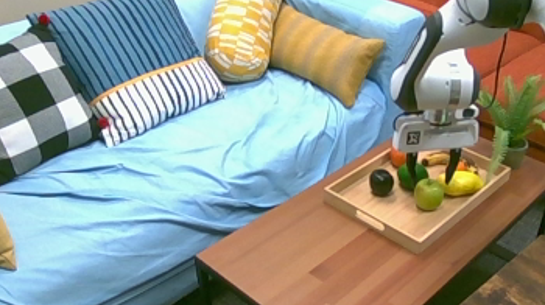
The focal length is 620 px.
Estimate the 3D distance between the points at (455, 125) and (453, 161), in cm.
9.3
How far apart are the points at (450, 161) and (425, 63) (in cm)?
36.9
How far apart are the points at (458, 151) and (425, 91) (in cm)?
27.0
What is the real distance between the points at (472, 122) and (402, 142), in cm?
16.8
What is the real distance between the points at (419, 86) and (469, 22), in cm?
19.3
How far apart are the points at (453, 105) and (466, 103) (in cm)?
2.5
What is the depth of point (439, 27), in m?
1.085
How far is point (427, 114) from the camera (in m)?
1.368
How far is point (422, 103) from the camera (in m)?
1.242
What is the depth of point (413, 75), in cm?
118.9
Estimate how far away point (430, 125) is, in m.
1.386
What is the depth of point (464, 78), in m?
1.232
